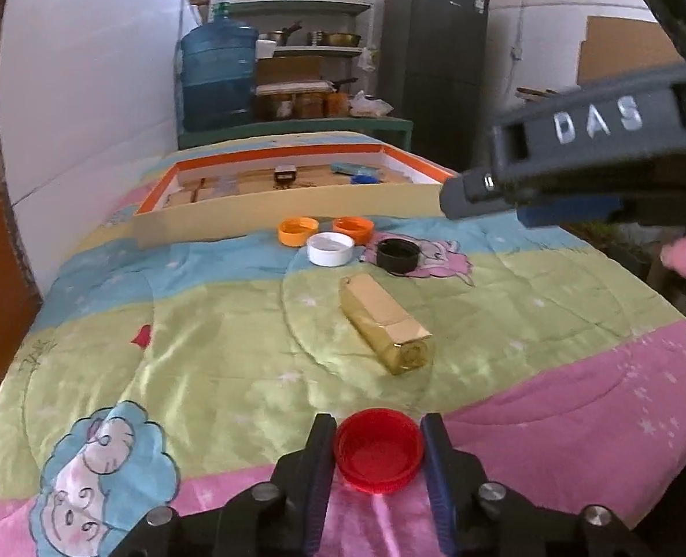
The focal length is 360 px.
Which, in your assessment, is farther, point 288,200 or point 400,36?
point 400,36

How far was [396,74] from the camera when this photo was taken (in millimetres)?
1980

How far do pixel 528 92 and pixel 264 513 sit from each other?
1698 mm

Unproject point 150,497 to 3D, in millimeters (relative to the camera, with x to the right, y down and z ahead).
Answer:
(-72, 73, 95)

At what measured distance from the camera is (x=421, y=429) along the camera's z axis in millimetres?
108

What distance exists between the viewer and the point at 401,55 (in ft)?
6.195

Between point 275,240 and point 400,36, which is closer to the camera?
point 275,240

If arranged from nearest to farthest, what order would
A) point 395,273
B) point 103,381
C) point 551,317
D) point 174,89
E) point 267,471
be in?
point 267,471 → point 103,381 → point 551,317 → point 395,273 → point 174,89

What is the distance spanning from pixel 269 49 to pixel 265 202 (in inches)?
56.23

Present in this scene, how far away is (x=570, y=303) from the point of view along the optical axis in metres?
0.204

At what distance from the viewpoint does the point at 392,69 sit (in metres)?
2.000

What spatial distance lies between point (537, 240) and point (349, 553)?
30.6cm

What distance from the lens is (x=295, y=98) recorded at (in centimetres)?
114.1

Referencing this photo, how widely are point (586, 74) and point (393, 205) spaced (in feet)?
6.532

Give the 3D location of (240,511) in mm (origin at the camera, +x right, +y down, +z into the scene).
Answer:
(-25, 51, 65)

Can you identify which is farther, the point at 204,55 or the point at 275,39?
the point at 275,39

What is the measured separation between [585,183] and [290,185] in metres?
0.353

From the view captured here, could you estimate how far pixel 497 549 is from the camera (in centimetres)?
5.1

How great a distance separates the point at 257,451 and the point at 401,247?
0.167 meters

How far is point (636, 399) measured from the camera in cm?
12.7

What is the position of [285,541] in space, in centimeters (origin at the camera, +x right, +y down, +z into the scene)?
(-1.4, 5.5, 6.0)

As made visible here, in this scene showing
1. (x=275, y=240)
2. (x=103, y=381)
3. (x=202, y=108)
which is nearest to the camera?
(x=103, y=381)

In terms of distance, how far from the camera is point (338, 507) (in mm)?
98
